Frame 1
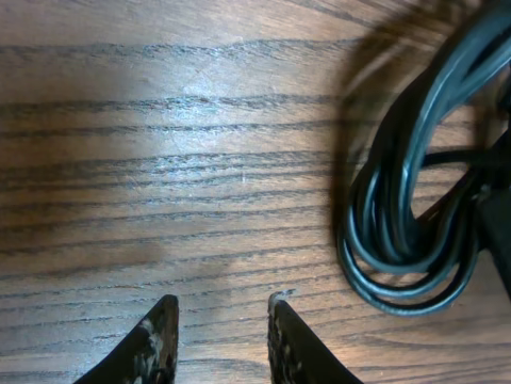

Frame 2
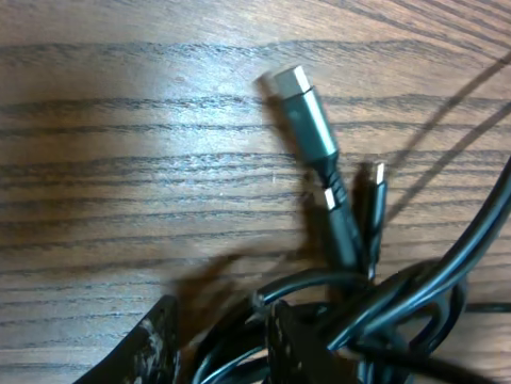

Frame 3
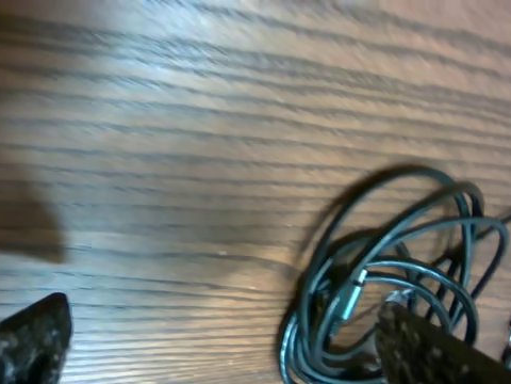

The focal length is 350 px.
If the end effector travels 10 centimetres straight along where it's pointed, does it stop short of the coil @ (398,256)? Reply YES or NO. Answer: NO
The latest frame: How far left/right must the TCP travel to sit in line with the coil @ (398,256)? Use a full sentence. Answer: Centering the tool tip on the coil @ (398,256) calls for a sideways translation of 8.1 centimetres to the right.
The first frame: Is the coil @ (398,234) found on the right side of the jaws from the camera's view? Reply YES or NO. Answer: YES
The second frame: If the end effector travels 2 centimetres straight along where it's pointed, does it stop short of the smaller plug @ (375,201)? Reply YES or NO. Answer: YES
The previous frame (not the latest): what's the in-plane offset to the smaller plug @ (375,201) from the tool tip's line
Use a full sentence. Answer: Before approaching the smaller plug @ (375,201), the arm must first move 5.6 centimetres to the right and 1.3 centimetres up.
